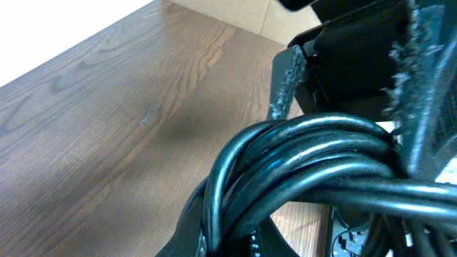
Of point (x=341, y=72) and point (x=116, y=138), point (x=116, y=138) is lower.
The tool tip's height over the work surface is 33 cm.
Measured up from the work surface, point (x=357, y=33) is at 37 cm.
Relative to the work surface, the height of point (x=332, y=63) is 35 cm.
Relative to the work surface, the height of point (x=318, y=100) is 32 cm.
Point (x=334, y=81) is 34 cm above the work surface.
